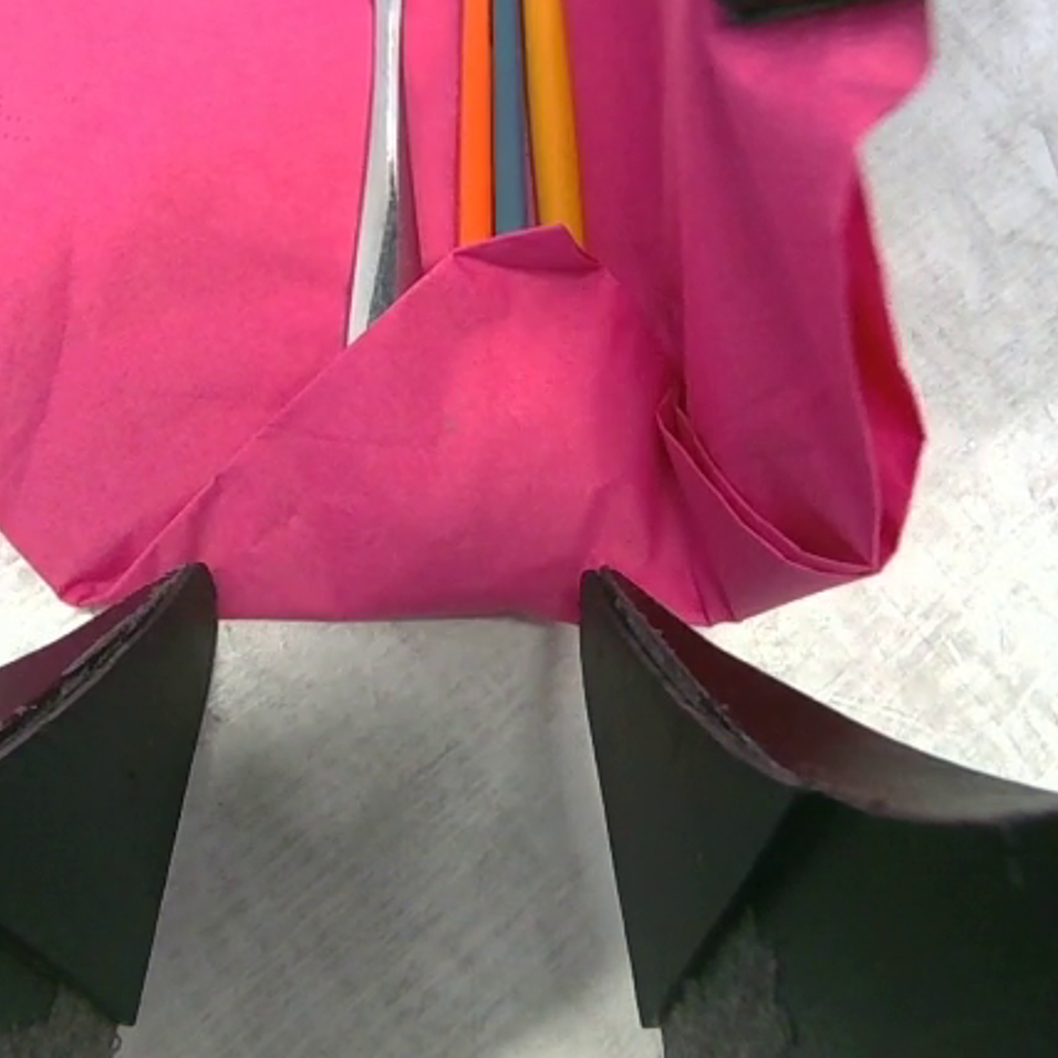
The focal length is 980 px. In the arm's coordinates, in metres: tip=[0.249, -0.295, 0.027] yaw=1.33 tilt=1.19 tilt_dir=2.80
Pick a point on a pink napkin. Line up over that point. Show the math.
Pink napkin: pixel (53, 177)
Going straight down, the gripper lands at: (390, 592)
Offset right in the picture ≈ -0.060 m
Offset up in the picture ≈ 0.068 m
Picture right, in the arm's axes = (cos(yaw), sin(yaw)) = (cos(1.33), sin(1.33)) = (0.238, 0.971)
Picture up, in the arm's axes = (-sin(yaw), cos(yaw)) = (-0.971, 0.238)
Move = offset right * picture right + offset up * picture up = -0.060 * (0.238, 0.971) + 0.068 * (-0.971, 0.238) = (-0.080, -0.042) m
New position = tip + move = (0.249, -0.295) + (-0.080, -0.042) = (0.169, -0.337) m
Length of the move = sqrt((-0.080)^2 + (-0.042)^2) = 0.090 m
Lined up to begin with (within 0.02 m)? 0.090 >= 0.02, so no
